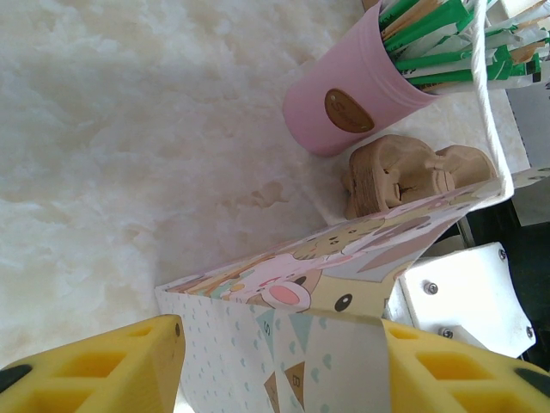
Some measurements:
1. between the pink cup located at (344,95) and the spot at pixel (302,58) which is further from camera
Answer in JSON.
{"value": "spot at pixel (302,58)"}
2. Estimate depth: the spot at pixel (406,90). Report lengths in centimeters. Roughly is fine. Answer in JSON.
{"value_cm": 28}
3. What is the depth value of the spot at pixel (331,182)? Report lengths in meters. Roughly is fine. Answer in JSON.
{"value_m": 0.42}
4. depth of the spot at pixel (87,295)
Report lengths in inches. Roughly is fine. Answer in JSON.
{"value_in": 11}
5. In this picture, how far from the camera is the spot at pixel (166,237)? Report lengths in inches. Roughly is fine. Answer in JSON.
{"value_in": 12}
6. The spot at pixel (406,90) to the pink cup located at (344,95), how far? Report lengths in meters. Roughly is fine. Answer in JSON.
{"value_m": 0.06}
